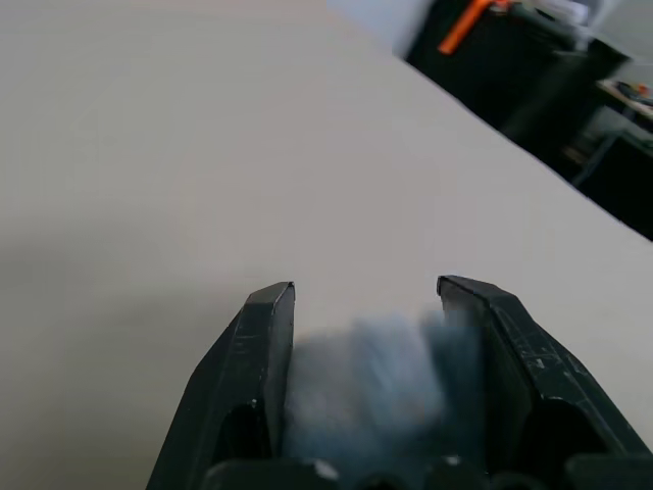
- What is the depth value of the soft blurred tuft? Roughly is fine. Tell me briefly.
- 8 cm or so.
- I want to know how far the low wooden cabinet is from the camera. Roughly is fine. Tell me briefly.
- This image doesn't seem to have a low wooden cabinet in it.
